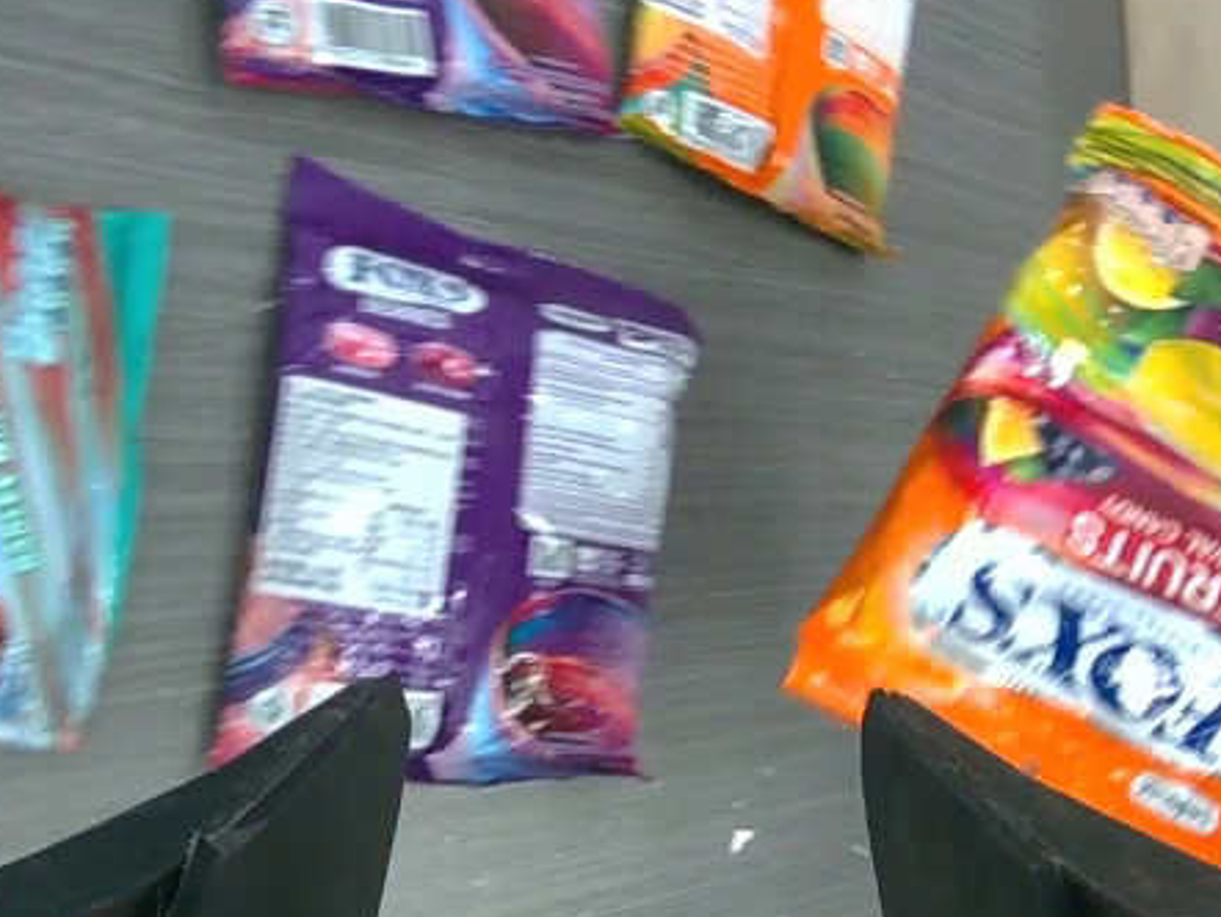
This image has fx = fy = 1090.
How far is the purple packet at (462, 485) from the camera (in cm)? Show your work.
True size ≈ 16.4 cm
Endpoints: (424, 777), (495, 246)
Size in the image = √((495 - 424)² + (777 - 246)²) = 536 px
Distance = focal length × true size / size in the image = 1090 × 16.4 / 536 = 33.4 cm
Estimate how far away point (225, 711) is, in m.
0.284
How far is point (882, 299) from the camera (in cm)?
45.9
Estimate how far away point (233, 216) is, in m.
0.300
